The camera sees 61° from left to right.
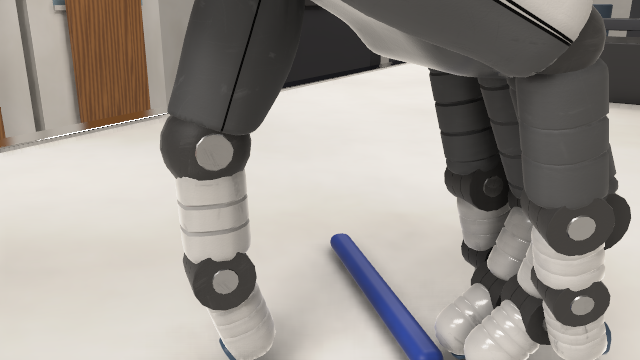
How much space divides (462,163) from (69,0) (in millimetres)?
2859

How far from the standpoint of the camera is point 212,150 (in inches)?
7.24

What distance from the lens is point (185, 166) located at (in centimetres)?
18.5

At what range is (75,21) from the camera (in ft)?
8.81

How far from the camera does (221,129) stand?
182mm

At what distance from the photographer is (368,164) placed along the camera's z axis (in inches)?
20.19

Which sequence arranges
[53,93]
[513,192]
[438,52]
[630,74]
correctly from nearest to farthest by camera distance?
[438,52], [513,192], [630,74], [53,93]

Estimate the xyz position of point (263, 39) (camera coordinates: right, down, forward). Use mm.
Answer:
(-19, -46, 180)

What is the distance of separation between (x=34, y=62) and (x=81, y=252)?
8.729 feet

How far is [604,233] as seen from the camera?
0.15m

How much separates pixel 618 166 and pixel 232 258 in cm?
44.1

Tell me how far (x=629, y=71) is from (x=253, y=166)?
63.2 cm

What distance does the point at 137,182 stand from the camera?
45.8 centimetres

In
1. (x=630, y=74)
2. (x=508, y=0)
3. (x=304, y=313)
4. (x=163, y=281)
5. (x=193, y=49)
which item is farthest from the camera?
(x=630, y=74)

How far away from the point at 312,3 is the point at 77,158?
97.3 centimetres

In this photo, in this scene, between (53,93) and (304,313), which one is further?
(53,93)

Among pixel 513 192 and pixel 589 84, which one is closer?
pixel 589 84

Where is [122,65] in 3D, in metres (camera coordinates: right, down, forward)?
(-1.069, -0.620, 2.963)

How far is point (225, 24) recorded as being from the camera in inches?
6.96

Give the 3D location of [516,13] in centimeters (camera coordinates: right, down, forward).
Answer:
(4.4, -3.7, 12.3)

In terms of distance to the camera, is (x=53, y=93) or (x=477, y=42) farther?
(x=53, y=93)

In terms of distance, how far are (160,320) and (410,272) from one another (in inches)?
5.33

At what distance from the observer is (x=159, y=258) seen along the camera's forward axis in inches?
12.66
